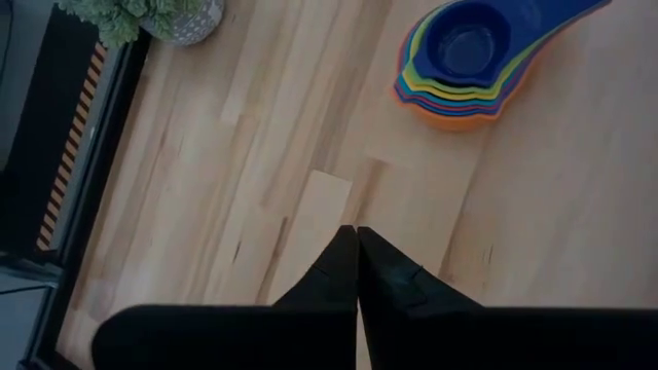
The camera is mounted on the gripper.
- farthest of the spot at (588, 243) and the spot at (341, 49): spot at (341, 49)
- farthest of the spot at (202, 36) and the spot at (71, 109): spot at (71, 109)
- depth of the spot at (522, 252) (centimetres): 25
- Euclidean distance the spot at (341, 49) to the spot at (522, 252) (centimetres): 23
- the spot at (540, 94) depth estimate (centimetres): 25
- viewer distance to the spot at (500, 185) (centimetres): 26
